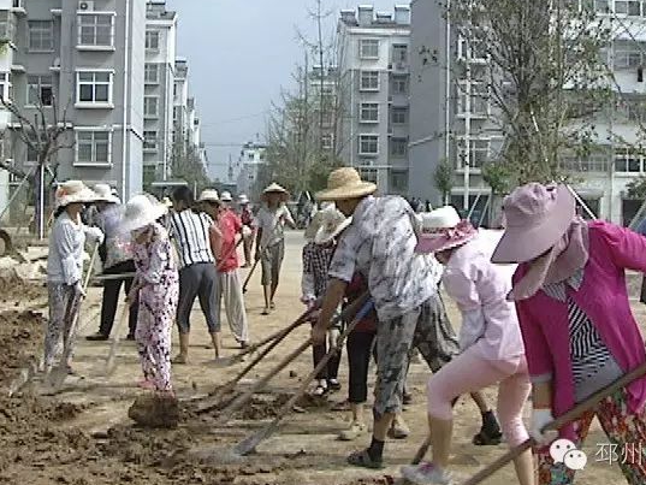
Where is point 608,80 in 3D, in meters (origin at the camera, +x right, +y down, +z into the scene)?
(5.09, -2.90, 18.60)

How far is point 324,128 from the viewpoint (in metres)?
44.6

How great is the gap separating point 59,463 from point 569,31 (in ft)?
44.0

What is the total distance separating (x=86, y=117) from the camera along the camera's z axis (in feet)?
165

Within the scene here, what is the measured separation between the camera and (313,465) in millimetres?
6175

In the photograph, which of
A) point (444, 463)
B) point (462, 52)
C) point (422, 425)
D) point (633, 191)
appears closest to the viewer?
point (444, 463)

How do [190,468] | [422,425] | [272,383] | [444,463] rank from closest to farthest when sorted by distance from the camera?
[444,463], [190,468], [422,425], [272,383]

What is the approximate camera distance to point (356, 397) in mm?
6894

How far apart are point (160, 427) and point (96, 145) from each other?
146 ft

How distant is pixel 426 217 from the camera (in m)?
5.57

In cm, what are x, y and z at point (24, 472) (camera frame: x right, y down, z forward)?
(-164, 126, 578)

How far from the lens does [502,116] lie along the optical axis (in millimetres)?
20124

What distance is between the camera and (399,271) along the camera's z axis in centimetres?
596

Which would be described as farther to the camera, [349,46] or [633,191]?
[349,46]

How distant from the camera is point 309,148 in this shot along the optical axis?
4566 cm

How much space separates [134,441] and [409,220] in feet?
7.37

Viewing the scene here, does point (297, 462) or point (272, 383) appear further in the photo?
point (272, 383)

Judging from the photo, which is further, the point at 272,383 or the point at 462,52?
the point at 462,52

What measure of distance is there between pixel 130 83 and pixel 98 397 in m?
44.4

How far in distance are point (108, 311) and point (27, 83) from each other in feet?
141

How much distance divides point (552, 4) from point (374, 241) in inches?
470

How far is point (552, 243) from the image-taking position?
379 cm

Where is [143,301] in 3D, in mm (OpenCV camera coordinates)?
(-1336, 439, 7820)
